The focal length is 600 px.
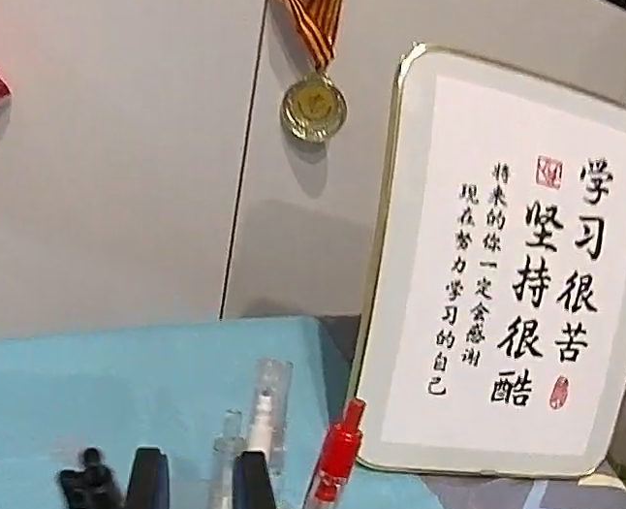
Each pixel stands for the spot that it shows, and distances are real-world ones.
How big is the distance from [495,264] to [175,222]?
1.179 feet

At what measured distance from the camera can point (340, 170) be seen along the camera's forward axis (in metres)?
0.632

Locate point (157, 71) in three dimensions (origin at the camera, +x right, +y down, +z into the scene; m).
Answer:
(-0.134, -0.167, 0.505)

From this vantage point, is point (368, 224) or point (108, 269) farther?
point (368, 224)

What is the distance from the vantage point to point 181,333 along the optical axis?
402 millimetres

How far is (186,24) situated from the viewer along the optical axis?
0.495 metres

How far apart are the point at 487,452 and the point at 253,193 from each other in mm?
365

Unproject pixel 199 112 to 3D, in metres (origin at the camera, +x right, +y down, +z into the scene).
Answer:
(-0.103, -0.134, 0.542)

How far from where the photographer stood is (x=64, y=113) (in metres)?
0.491

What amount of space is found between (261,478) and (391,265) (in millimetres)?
221

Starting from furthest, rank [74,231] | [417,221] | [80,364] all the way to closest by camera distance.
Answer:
[74,231] → [80,364] → [417,221]

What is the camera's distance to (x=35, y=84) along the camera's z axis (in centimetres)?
46.7

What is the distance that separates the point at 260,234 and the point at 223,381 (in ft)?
0.939

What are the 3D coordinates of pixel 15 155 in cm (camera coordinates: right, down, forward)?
(-26.8, -9.7, 49.1)

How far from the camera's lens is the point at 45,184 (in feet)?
1.695

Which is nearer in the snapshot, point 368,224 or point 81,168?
point 81,168

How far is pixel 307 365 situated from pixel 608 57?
1.943 feet

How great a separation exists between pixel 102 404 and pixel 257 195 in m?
0.328

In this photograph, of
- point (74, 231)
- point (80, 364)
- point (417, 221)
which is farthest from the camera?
point (74, 231)

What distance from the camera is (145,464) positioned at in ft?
0.361

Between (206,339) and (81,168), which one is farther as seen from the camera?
(81,168)

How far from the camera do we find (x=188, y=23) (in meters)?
0.494

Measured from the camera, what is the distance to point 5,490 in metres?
0.255
